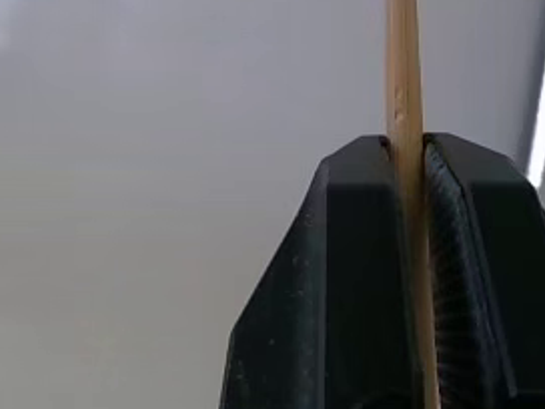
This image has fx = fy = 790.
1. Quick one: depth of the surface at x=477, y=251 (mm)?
70 millimeters
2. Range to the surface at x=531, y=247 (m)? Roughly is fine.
0.07 meters
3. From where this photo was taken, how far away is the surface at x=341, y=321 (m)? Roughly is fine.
0.06 meters
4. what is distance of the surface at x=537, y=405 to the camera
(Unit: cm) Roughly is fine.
6 centimeters
